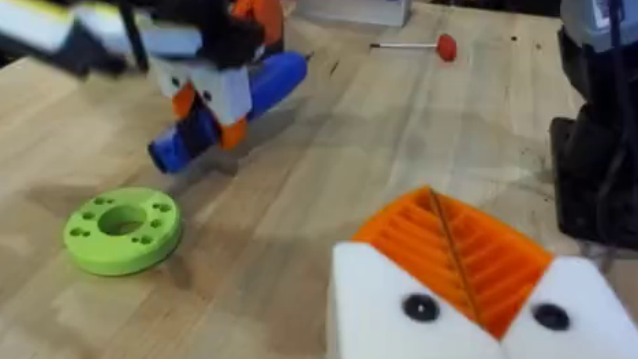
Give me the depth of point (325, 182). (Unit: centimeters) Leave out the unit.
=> 47.7
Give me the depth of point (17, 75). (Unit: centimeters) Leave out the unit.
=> 64.6
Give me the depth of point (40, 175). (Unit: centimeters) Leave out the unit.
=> 47.2
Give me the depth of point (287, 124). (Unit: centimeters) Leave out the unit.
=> 56.3
